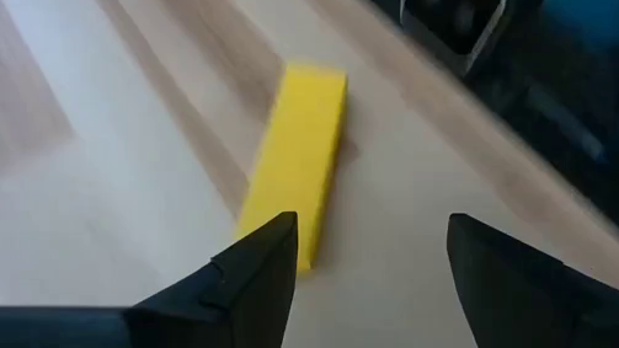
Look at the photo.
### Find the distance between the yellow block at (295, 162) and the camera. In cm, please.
About 14.2 cm.

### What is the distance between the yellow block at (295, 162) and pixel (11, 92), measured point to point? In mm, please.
About 128 mm.

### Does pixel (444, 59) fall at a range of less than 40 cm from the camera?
Yes.

